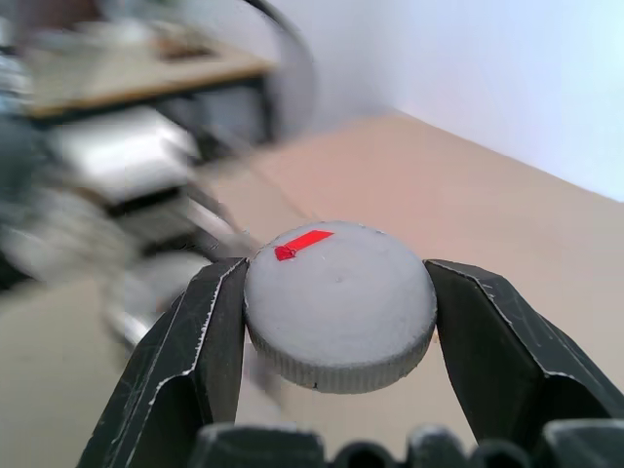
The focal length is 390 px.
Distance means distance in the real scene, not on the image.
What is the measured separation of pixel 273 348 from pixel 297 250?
1.17 inches

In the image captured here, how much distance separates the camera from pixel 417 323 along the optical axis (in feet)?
0.287

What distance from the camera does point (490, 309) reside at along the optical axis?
7.0 cm

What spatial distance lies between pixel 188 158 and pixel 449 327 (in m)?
0.139

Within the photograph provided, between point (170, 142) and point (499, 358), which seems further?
point (170, 142)

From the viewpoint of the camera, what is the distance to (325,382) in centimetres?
8.3

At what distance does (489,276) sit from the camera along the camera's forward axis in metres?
0.079

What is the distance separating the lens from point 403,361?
8.4 centimetres

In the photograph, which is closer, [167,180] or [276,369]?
[276,369]

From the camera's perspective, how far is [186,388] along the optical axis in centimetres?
6.0

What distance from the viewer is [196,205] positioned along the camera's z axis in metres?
0.206

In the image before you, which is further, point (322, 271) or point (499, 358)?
point (322, 271)

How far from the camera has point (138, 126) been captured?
16.2 cm

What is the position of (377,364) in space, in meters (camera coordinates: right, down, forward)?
(0.014, 0.027, 0.081)

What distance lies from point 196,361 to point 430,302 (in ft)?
0.185

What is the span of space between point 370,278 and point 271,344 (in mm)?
30

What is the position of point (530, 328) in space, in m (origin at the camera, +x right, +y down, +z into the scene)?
(0.038, 0.016, 0.065)

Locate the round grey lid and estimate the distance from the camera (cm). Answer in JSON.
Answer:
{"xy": [340, 302], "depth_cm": 9.2}
